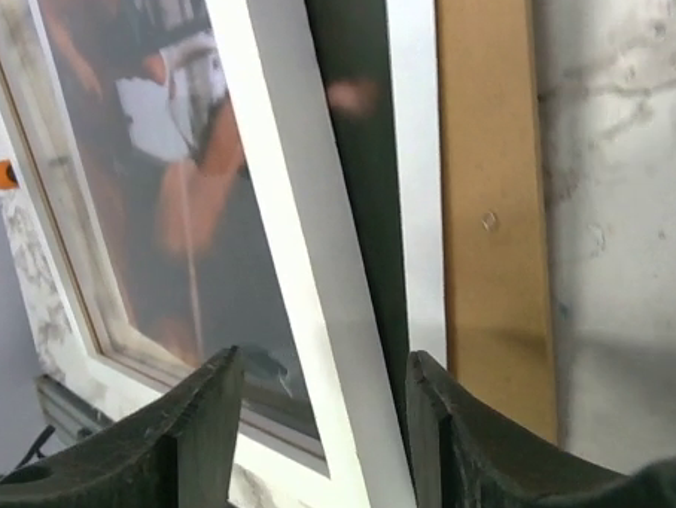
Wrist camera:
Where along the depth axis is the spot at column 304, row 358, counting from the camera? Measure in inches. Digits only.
7.5

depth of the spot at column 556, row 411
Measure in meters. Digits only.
0.149

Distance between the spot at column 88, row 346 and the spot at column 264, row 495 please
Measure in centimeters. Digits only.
20.6

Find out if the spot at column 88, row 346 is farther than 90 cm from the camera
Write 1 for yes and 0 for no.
0

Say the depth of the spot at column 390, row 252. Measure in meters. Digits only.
0.173

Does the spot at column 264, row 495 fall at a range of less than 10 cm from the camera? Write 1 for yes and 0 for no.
0

